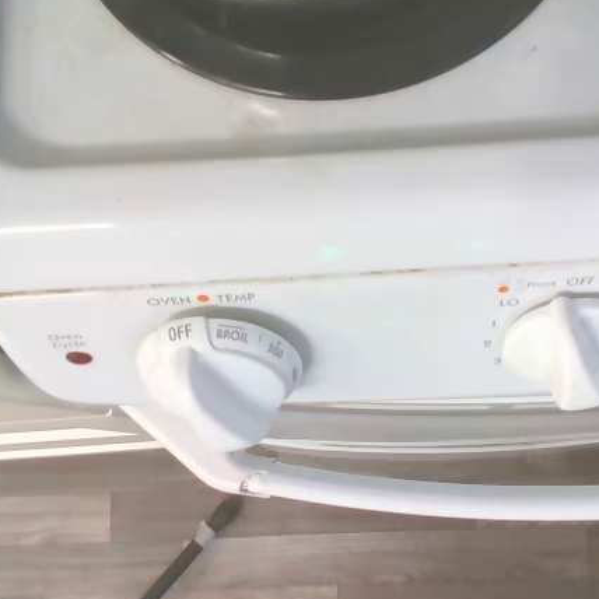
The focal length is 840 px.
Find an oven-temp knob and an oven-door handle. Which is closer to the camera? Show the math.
Oven-temp knob: pixel (216, 377), depth ≈ 29.5 cm
Oven-door handle: pixel (504, 491), depth ≈ 39.7 cm
Compare the depths: 29.5 < 39.7
Closer to the camera: oven-temp knob
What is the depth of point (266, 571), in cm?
115.2
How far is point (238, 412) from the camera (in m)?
0.303
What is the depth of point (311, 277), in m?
0.287
